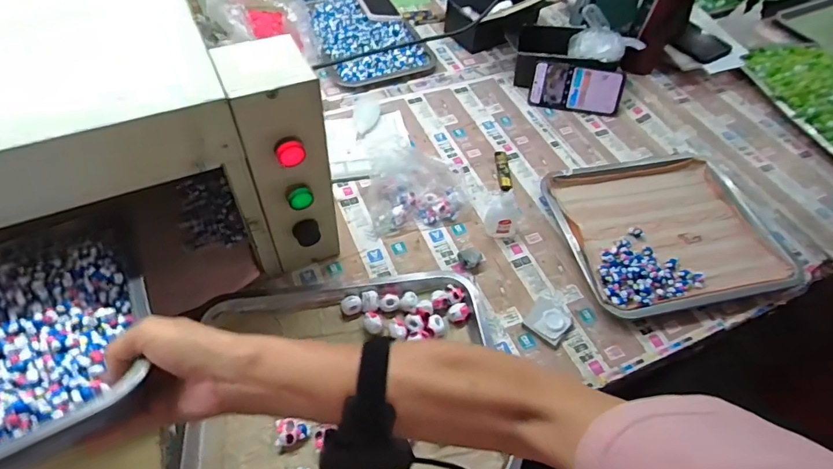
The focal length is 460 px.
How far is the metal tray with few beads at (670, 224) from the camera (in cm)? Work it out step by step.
Edge pixels: (541, 183), (803, 281)
Actual span ~ 42.3 cm
Span in pixels = sqrt((803 - 541)**2 + (281 - 183)**2) = 280 px
Distance from the camera = focal length * actual span / span in pixels = 460 * 42.3 / 280 = 69.5 cm
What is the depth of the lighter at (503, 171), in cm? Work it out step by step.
Edge pixels: (499, 150), (506, 191)
Actual span ~ 6.7 cm
Span in pixels = sqrt((506 - 499)**2 + (191 - 150)**2) = 42 px
Distance from the camera = focal length * actual span / span in pixels = 460 * 6.7 / 42 = 73.4 cm
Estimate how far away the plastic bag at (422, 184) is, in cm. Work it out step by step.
Edge pixels: (366, 196), (466, 197)
Actual span ~ 15.0 cm
Span in pixels = sqrt((466 - 366)**2 + (197 - 196)**2) = 100 px
Distance from the camera = focal length * actual span / span in pixels = 460 * 15.0 / 100 = 69.0 cm
